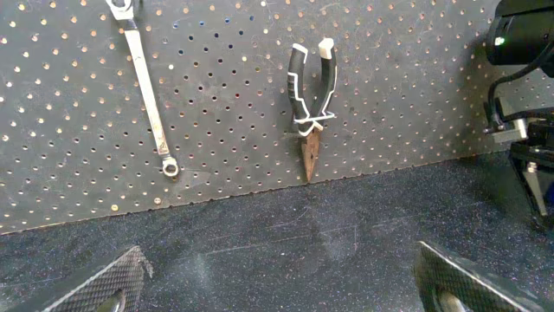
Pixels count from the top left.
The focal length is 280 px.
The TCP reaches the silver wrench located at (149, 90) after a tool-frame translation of 5.6 inches left, 0.2 inches up and 8.4 inches forward.
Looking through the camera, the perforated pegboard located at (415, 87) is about 13.8 inches away.
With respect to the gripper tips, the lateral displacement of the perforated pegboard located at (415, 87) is 6.4 inches right.
